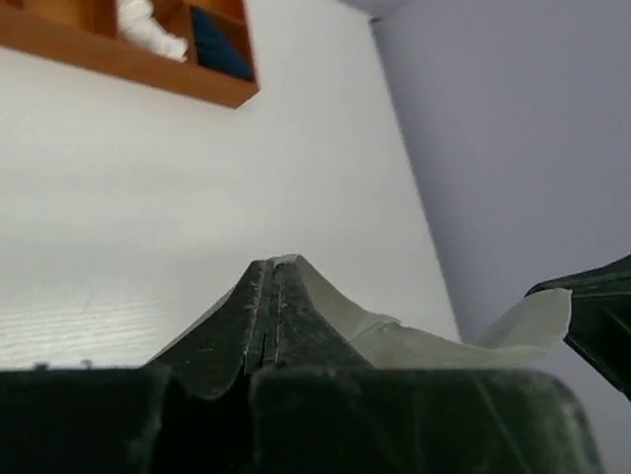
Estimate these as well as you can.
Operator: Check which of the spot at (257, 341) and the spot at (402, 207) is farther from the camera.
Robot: The spot at (402, 207)
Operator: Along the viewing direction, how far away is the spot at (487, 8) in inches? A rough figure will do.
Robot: ~34 inches
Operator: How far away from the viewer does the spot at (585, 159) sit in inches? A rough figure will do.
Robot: ~30 inches
